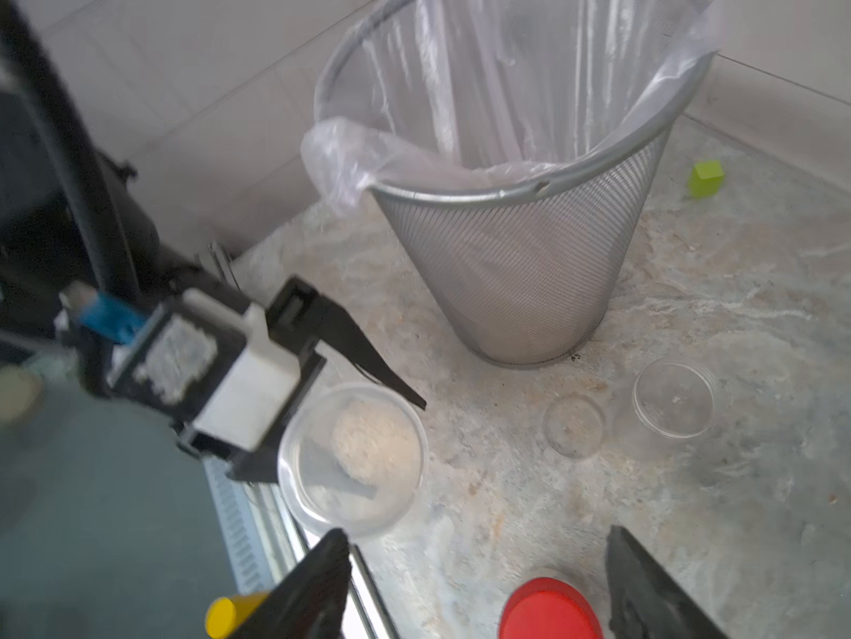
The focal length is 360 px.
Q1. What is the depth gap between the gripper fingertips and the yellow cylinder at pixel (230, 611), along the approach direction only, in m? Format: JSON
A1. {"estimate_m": 0.132}

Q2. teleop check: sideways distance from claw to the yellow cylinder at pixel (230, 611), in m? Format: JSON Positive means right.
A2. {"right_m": -0.231}

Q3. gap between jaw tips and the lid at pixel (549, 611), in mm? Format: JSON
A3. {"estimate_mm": 190}

